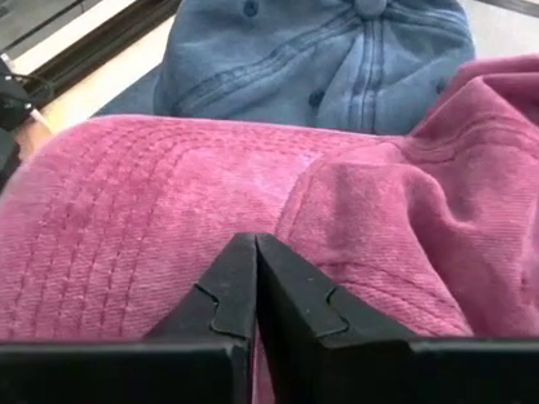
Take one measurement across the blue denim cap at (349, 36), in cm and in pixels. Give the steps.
True size ≈ 15.1 cm
Endpoints: (173, 24), (474, 45)
Size in pixels = √((474 − 173)² + (45 − 24)²) = 302 px
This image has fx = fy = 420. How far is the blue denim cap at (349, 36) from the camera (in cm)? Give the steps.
Depth = focal length × true size ÷ size in pixels = 420 × 15.1 ÷ 302 = 21.0 cm
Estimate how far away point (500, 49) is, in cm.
154.1
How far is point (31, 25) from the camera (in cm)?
281.2
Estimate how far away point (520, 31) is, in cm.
156.3
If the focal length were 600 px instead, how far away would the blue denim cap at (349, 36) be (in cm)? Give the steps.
Depth = focal length × true size ÷ size in pixels = 600 × 15.1 ÷ 302 = 30.0 cm
